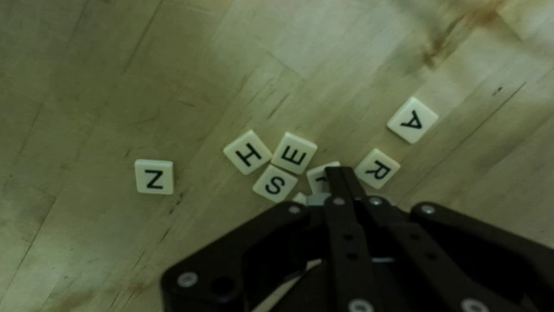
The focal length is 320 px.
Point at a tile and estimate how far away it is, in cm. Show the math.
Location: (414, 118)
Edge pixels: (400, 136), (425, 106)
Size in the image = √((425 − 400)² + (136 − 106)²) = 39 px
Physical size ≈ 1.9 cm
Depth = focal length × physical size / size in the image = 320 × 1.9 / 39 = 15.6 cm
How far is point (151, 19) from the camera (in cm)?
13.4
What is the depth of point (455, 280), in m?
0.077
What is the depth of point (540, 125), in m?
0.170
